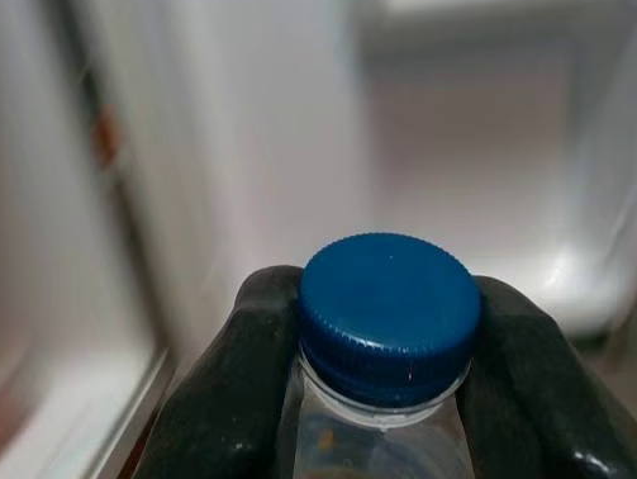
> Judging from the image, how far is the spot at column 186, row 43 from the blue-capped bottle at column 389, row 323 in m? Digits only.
0.320
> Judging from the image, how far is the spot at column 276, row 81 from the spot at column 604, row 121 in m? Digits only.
0.226
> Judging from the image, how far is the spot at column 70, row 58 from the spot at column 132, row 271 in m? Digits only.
0.164
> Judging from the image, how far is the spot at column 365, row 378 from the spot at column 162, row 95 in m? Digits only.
0.320
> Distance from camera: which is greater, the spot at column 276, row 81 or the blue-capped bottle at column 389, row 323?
spot at column 276, row 81
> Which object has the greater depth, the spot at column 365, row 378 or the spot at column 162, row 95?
spot at column 162, row 95
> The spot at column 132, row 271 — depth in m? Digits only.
0.424
